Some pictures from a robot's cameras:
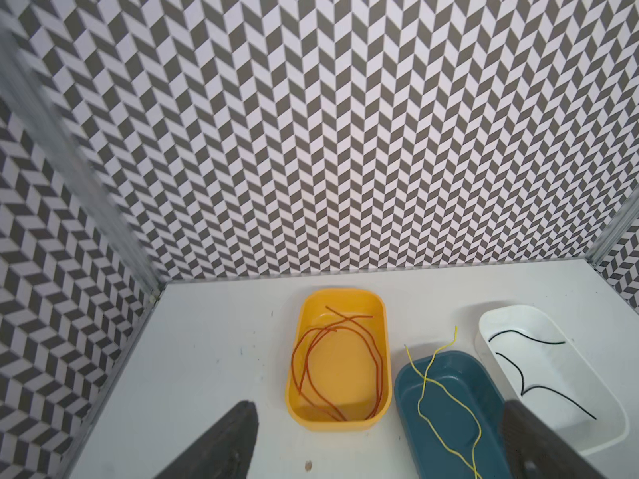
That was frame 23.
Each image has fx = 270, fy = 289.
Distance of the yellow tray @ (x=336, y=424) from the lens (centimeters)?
39.1 centimeters.

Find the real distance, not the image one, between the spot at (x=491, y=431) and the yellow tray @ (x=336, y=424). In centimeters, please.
Around 26.2 centimeters.

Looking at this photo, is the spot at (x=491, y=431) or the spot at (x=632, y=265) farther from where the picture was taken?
The spot at (x=632, y=265) is further.

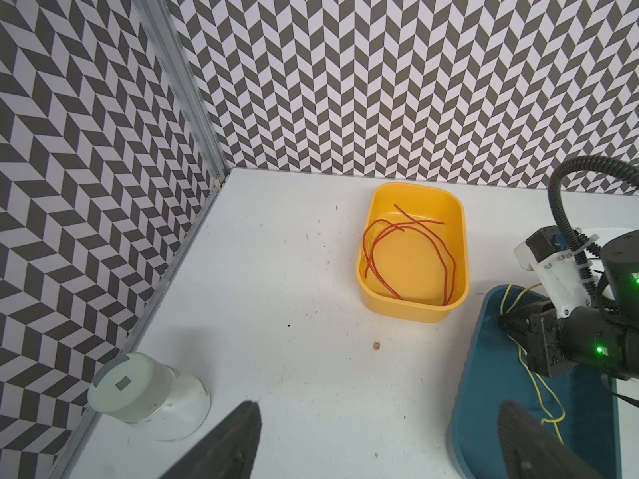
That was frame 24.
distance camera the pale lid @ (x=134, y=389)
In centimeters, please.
I'd estimate 28.0 centimeters.

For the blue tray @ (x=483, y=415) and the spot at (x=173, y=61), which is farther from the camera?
The spot at (x=173, y=61) is the more distant one.

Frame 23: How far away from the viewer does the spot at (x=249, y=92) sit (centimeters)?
Approximately 48.6 centimeters.

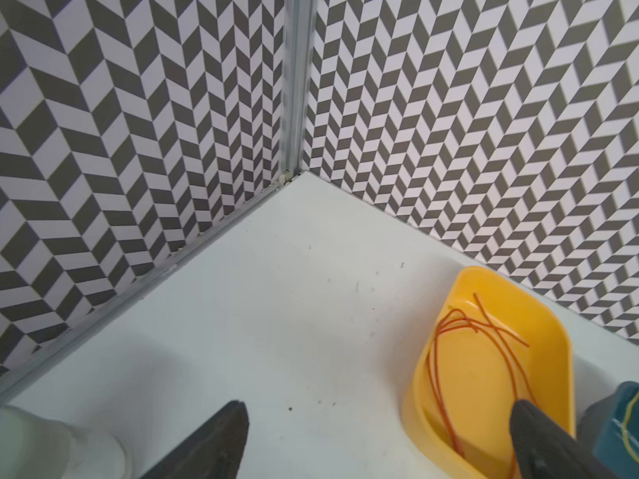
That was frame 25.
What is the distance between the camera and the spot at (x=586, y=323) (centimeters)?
I'd say 42.0 centimeters.

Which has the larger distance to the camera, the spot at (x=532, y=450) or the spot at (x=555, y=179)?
The spot at (x=555, y=179) is more distant.

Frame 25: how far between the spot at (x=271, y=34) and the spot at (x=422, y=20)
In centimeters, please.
Somewhere around 21.0 centimeters.

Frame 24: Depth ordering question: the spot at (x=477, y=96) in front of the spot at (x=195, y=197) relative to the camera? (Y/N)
Y

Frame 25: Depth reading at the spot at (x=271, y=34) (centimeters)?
Estimated at 41.3 centimeters.

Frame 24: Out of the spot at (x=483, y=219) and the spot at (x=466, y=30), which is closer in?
The spot at (x=466, y=30) is nearer.

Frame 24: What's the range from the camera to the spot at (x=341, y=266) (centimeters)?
I'd estimate 48.5 centimeters.

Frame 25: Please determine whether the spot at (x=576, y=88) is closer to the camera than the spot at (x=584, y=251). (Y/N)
Y

